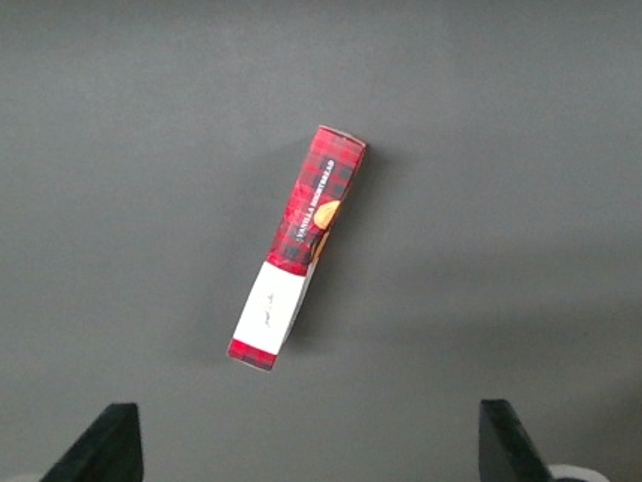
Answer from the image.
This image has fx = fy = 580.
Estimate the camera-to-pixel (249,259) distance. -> 0.564 metres
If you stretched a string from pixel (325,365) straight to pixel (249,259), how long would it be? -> 0.128 metres
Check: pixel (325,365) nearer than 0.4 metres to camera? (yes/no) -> no
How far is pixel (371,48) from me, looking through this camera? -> 0.519 metres
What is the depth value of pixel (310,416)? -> 0.586 metres
